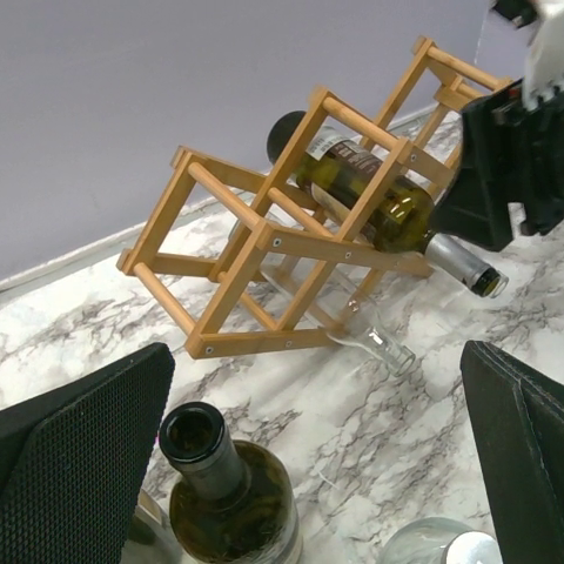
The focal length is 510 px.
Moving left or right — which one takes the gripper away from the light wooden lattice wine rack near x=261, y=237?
right
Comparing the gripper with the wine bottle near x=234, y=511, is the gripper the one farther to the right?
yes
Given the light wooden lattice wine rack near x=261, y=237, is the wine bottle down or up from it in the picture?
down
